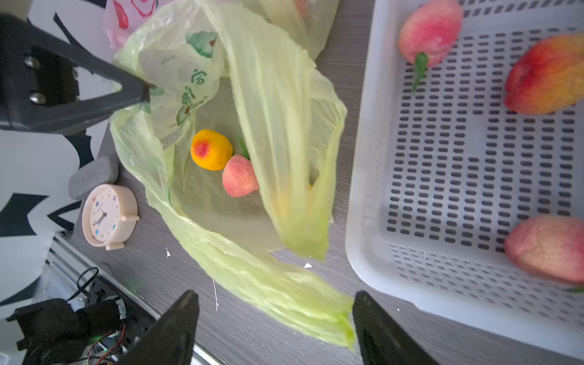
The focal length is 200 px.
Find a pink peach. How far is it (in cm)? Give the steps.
Location: (241, 175)
Edges: (232, 157), (244, 195)
Apparent size = √((244 − 232)² + (195 − 157)²) = 40 px
Physical size ≈ 5.5 cm
Depth = focal length × physical size / apparent size = 200 × 5.5 / 40 = 27.5 cm
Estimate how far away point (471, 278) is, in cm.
20.1
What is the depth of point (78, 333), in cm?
32.9
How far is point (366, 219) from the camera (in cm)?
21.8
